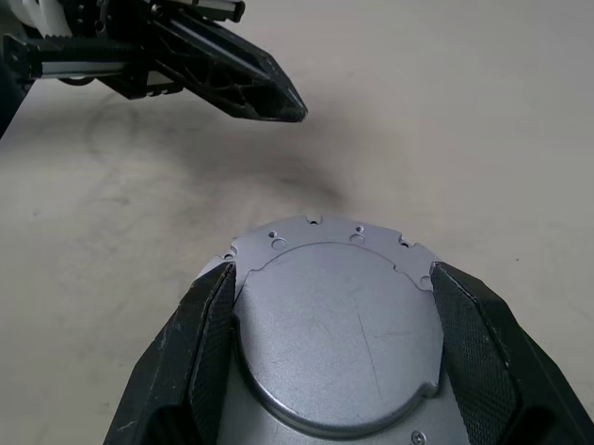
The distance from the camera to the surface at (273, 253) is 11.1 cm.
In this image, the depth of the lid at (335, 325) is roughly 9.4 cm.
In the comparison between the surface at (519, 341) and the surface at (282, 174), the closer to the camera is the surface at (519, 341).
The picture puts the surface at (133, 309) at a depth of 15.5 cm.
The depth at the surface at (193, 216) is 19.6 cm.
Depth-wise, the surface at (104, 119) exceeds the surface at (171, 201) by 5.6 cm.
